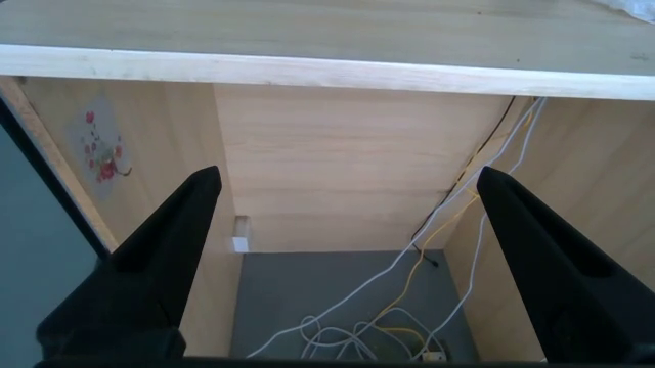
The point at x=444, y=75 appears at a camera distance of nineteen centimetres.
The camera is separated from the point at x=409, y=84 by nineteen centimetres.
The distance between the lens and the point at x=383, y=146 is ninety centimetres.
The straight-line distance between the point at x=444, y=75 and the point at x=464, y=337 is one hundred twelve centimetres.
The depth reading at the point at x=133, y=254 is nine centimetres.
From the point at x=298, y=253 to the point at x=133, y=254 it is one hundred fourteen centimetres.
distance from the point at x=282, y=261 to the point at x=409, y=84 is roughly one hundred five centimetres
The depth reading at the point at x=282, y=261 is one hundred eighteen centimetres.
